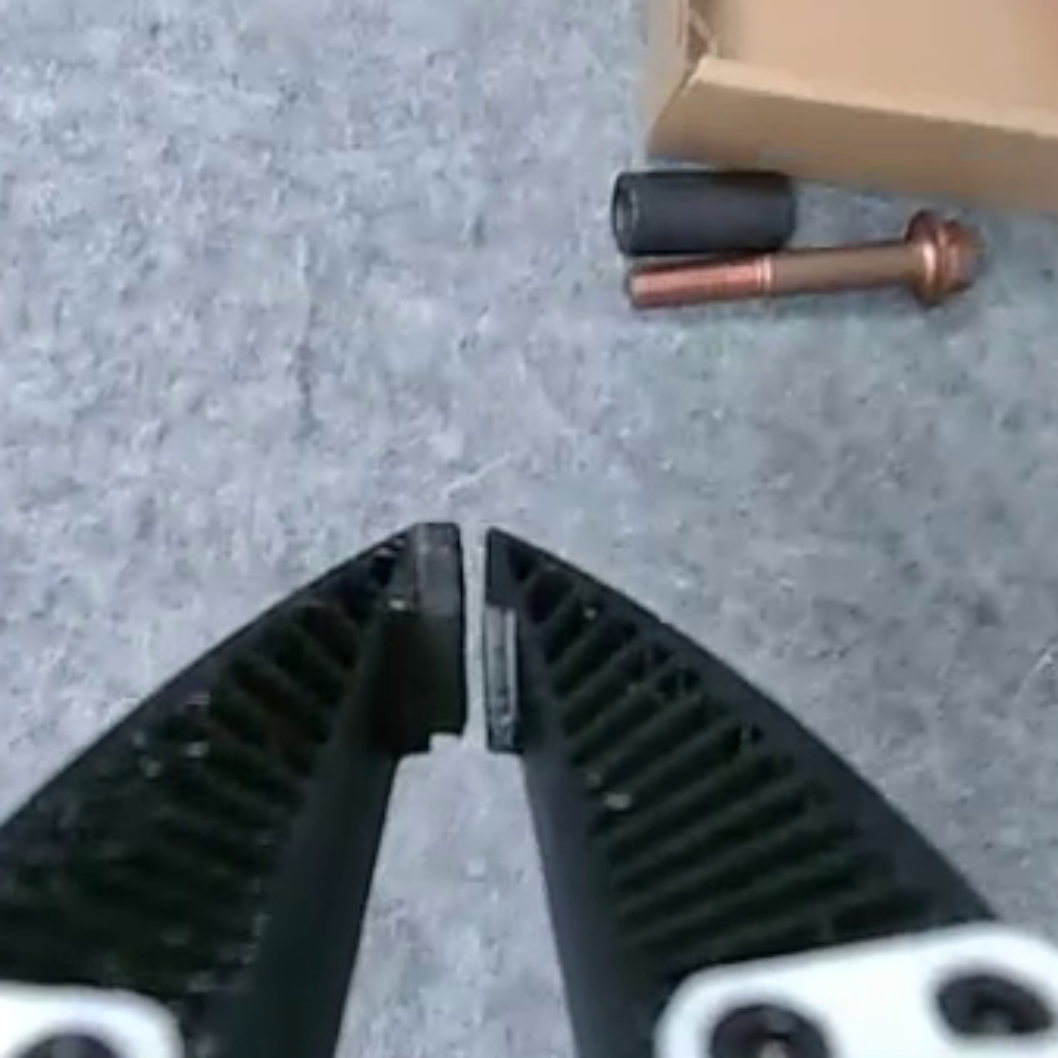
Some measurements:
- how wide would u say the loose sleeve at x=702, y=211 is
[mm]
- about 18 mm
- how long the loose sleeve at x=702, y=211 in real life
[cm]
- about 3.9 cm
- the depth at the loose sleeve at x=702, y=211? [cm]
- about 29.6 cm
